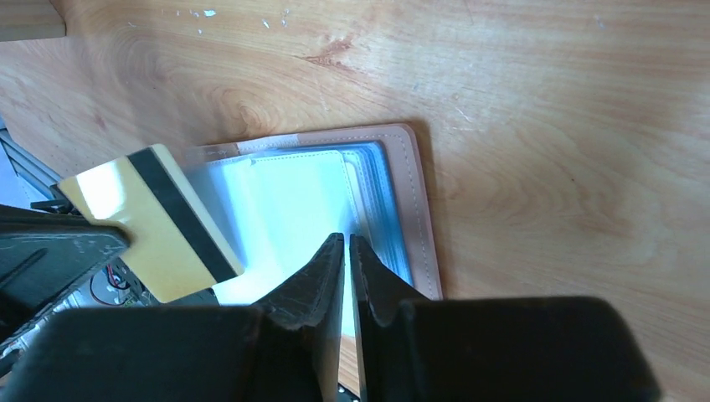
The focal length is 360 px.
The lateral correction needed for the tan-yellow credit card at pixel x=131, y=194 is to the left.
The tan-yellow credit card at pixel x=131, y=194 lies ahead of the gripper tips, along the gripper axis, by 30 millimeters.
